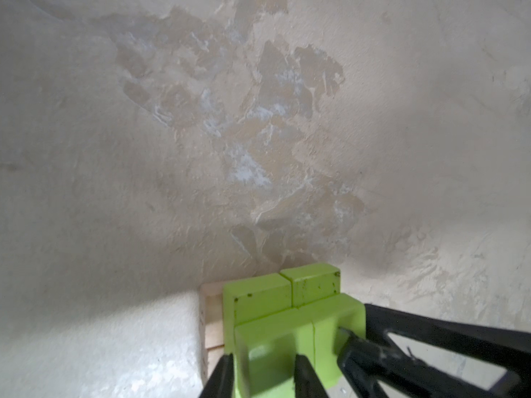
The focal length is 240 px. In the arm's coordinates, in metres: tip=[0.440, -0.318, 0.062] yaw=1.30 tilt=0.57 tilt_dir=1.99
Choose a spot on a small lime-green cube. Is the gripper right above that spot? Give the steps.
Small lime-green cube: at (315, 279)
Going straight down, the gripper lands at: (262, 348)
Offset right in the picture: about 0.035 m
Offset up in the picture: about 0.015 m
Picture right, in the arm's axes = (cos(yaw), sin(yaw)) = (cos(1.30), sin(1.30)) = (0.267, 0.964)
Picture up, in the arm's axes = (-sin(yaw), cos(yaw)) = (-0.964, 0.267)
Move = offset right * picture right + offset up * picture up = 0.035 * (0.267, 0.964) + 0.015 * (-0.964, 0.267) = (-0.005, 0.038) m
New position = tip + move = (0.440, -0.318) + (-0.005, 0.038) = (0.435, -0.280) m
Distance to move = sqrt((-0.005)^2 + 0.038^2) = 0.038 m
Lined up (within 0.02 m)? 0.038 >= 0.02, so no
